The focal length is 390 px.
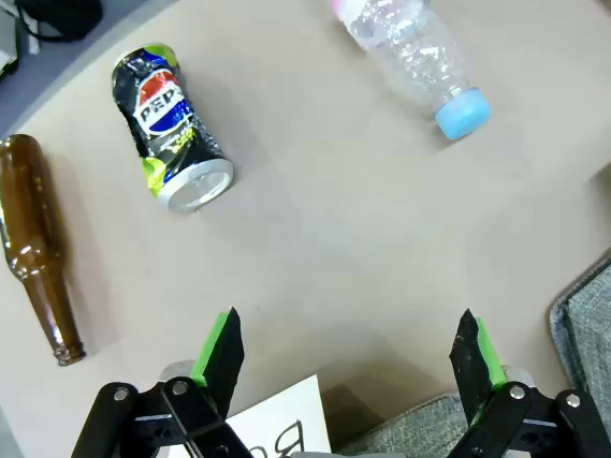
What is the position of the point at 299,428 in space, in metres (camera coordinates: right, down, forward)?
(-0.004, 0.110, 0.195)

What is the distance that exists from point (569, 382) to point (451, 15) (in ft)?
0.887

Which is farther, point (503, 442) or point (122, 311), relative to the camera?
point (122, 311)

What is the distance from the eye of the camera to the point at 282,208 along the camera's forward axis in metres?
0.251

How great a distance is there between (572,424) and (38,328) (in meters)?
0.377

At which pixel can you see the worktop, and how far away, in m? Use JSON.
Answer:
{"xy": [329, 213], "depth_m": 0.245}

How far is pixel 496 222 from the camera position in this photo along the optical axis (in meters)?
0.224

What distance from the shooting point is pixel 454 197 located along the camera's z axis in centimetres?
23.0

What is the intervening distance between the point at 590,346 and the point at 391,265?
129 mm

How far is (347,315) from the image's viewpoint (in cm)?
23.6

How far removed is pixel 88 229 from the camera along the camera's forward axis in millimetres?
281

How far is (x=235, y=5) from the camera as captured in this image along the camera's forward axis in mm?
276

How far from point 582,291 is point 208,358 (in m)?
0.211

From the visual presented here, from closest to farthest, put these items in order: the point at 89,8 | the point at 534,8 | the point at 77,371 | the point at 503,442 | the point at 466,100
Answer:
the point at 503,442
the point at 466,100
the point at 534,8
the point at 77,371
the point at 89,8

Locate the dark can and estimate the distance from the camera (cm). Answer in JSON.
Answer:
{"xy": [169, 128], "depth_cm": 22.4}

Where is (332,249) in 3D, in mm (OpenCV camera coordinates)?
(17, 13, 242)

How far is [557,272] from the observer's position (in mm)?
212

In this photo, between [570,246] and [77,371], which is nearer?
[570,246]

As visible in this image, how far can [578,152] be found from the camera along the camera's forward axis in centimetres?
21.5
